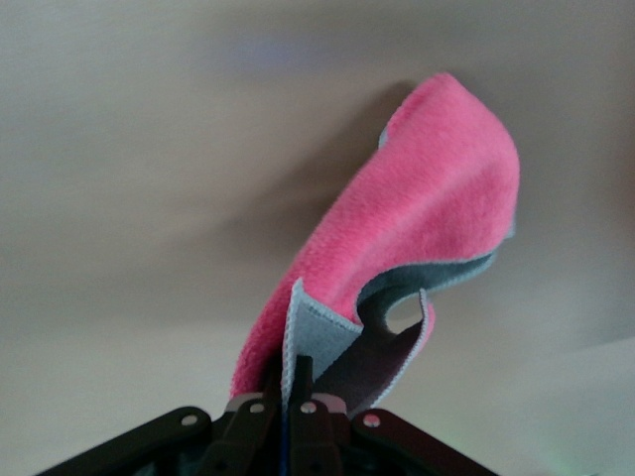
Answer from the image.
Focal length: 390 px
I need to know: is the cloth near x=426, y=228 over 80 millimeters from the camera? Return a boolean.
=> True
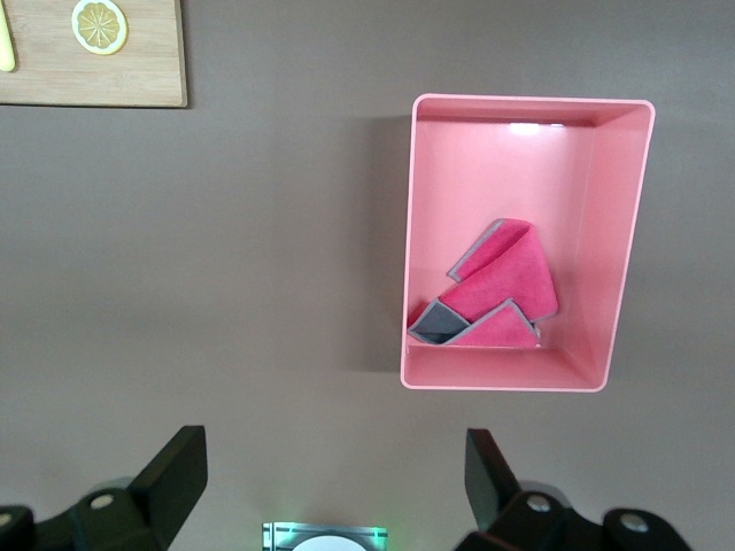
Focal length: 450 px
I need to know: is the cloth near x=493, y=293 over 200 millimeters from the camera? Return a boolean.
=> True
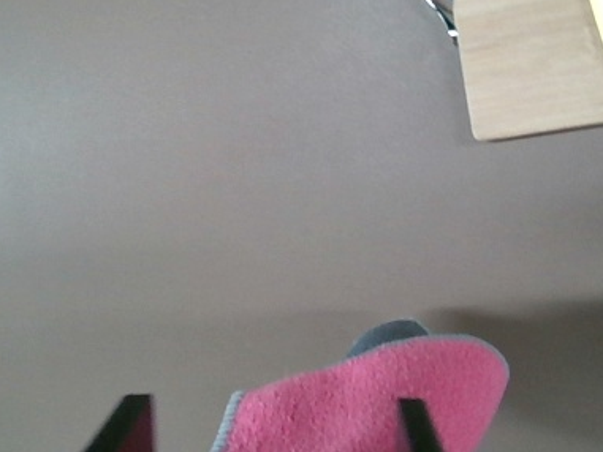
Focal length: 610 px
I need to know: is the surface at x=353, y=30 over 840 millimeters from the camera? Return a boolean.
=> False
